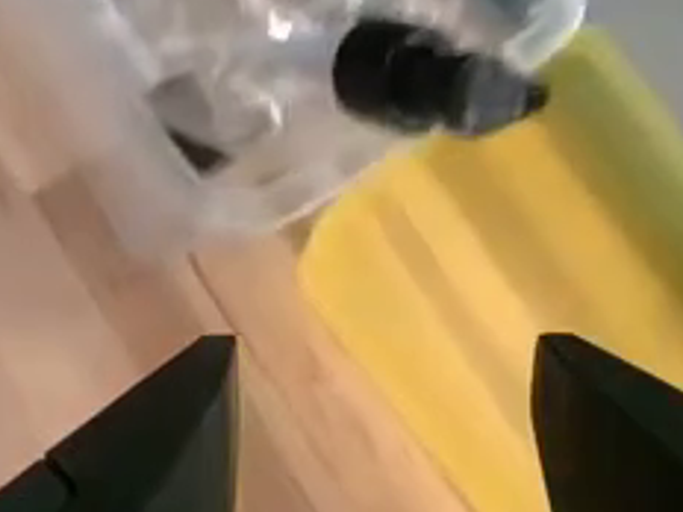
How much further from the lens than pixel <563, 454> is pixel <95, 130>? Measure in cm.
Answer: About 32.6 centimeters.
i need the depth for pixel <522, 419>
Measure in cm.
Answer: About 46.8 centimeters.
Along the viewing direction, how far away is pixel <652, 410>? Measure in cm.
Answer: About 8.5 centimeters.
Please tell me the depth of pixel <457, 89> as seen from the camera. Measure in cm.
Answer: About 24.1 centimeters.
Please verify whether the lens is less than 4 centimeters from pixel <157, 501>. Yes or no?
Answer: No.
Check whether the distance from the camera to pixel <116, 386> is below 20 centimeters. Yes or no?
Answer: No.
